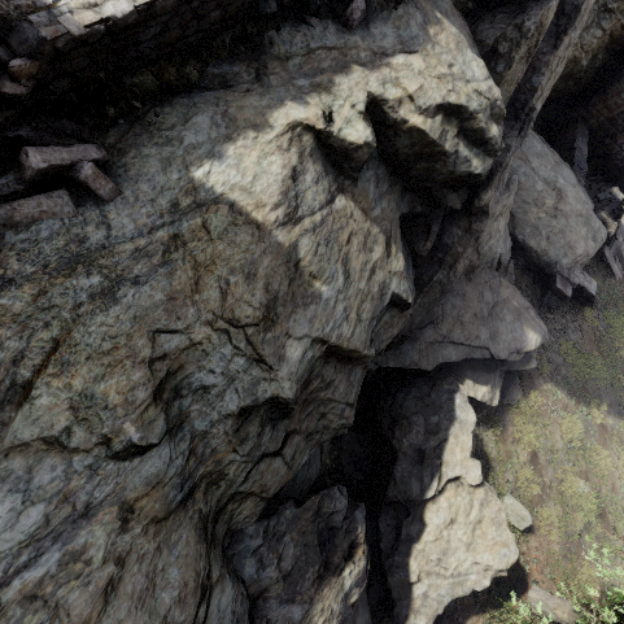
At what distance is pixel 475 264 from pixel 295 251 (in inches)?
338

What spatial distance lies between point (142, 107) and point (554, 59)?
10.9 metres

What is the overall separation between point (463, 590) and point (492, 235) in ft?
28.5

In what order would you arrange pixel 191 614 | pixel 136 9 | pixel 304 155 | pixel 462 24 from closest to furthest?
pixel 136 9 < pixel 191 614 < pixel 304 155 < pixel 462 24

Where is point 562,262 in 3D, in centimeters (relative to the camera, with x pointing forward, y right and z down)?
(1619, 982, -197)

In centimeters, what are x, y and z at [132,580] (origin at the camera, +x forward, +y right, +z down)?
(358, -149, 223)

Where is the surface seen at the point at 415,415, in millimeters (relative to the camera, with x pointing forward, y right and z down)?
(10023, 2474, 2447)

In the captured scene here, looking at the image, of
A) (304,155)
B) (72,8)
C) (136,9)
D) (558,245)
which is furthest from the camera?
(558,245)

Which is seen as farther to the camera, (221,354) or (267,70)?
(267,70)

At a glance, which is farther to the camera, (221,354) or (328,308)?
(328,308)

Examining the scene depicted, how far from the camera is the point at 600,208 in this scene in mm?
20332

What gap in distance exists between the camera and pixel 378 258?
247 inches

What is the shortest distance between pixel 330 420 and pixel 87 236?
12.6ft

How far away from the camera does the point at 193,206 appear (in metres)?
4.17

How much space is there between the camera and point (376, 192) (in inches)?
255

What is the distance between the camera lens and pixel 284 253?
459cm

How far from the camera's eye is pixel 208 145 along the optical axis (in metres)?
4.41

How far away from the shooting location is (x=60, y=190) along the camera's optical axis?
357 centimetres

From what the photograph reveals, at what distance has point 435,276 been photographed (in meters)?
9.12

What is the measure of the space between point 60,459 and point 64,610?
41.7 inches

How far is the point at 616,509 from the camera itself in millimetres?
14628

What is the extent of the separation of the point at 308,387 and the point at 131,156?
10.9 feet
